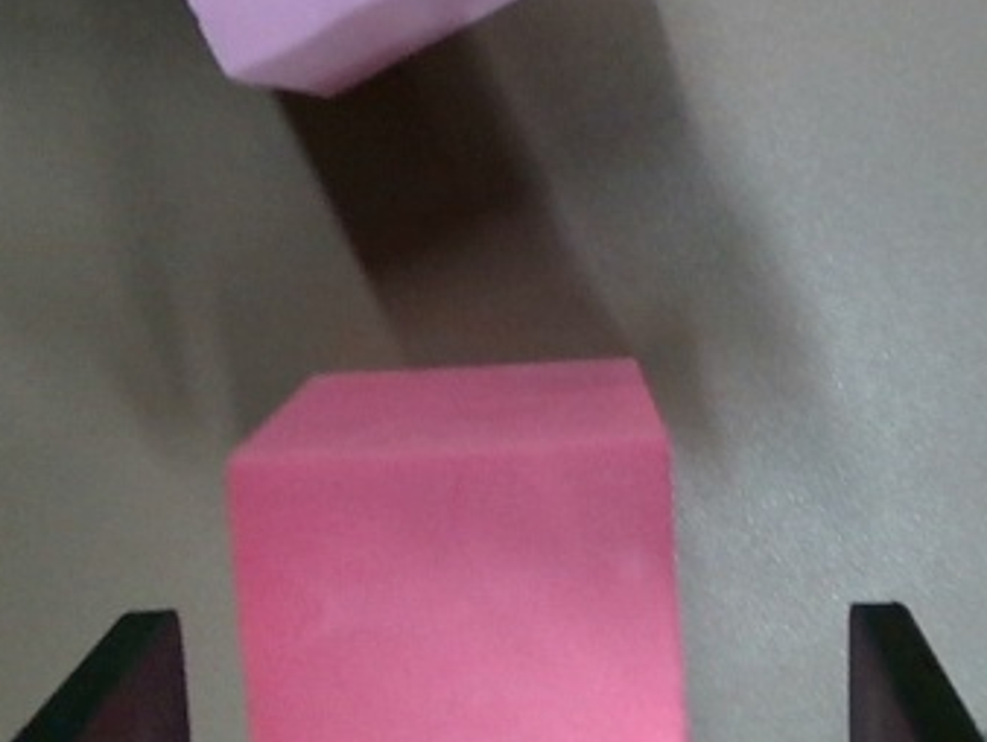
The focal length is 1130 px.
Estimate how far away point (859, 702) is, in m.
0.14
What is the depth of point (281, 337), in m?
0.21
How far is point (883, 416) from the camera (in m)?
0.21
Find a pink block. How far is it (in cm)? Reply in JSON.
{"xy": [454, 533], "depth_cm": 14.7}
